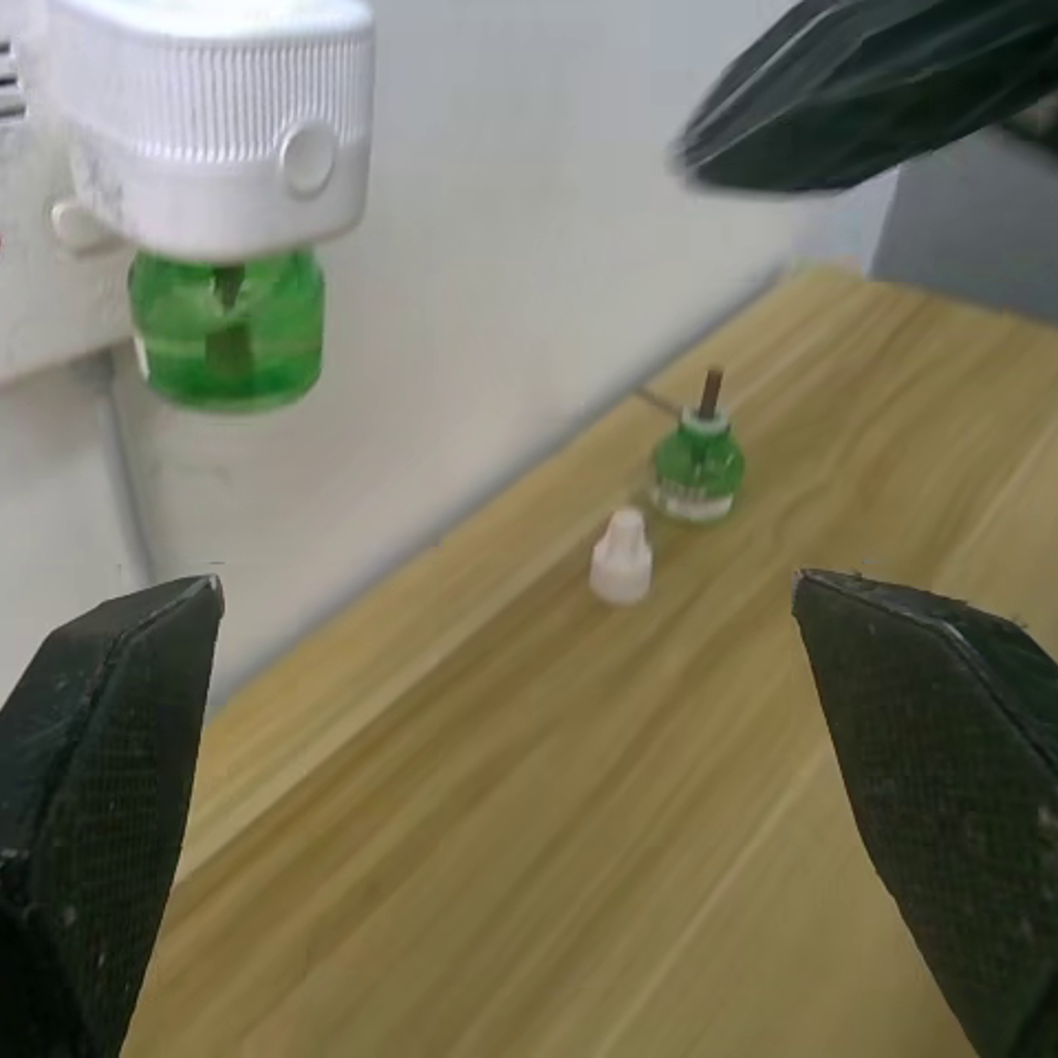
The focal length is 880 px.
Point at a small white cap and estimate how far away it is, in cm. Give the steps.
Position in the image: (622, 563)
Edge pixels: (594, 557), (651, 557)
Size in the image = 651 − 594 = 57 px
Actual size ≈ 2.5 cm
Distance = focal length × actual size ÷ size in the image = 880 × 2.5 ÷ 57 = 38.6 cm
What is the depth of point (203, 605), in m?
0.094
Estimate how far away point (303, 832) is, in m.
0.327
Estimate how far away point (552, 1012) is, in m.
0.273
